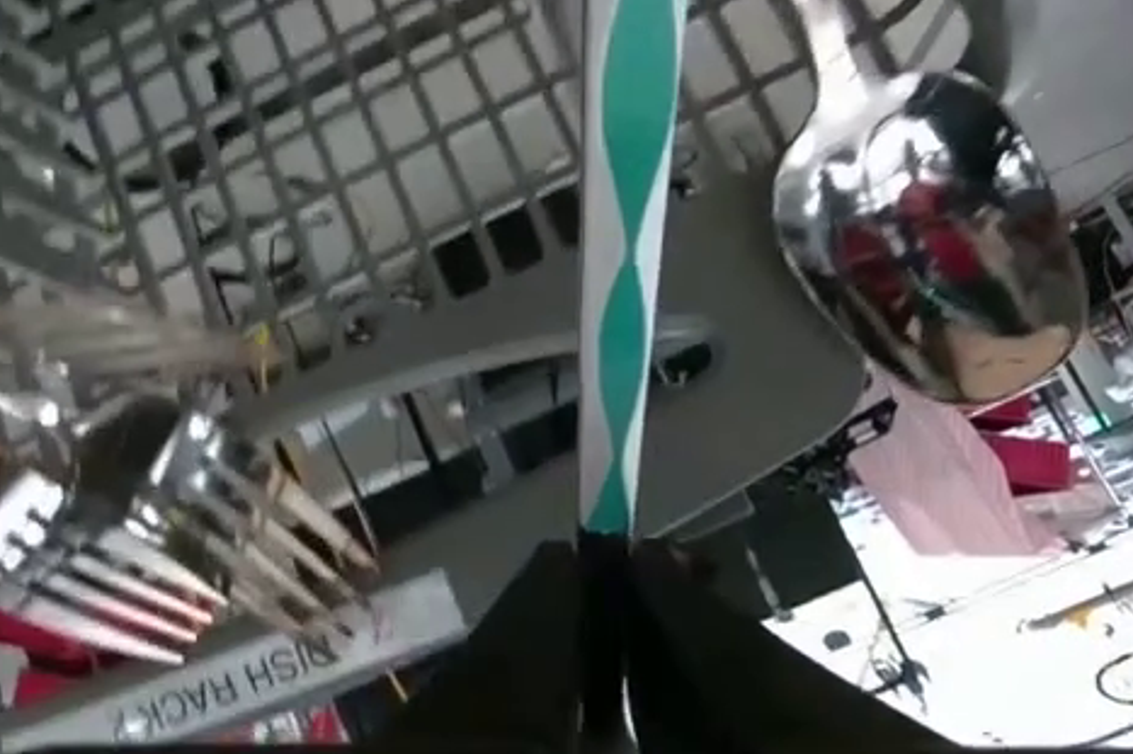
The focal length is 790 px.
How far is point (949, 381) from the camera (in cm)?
13.9
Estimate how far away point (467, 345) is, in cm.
15.4
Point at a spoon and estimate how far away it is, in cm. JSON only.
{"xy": [913, 204], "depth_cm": 13.2}
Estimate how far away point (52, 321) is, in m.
0.153
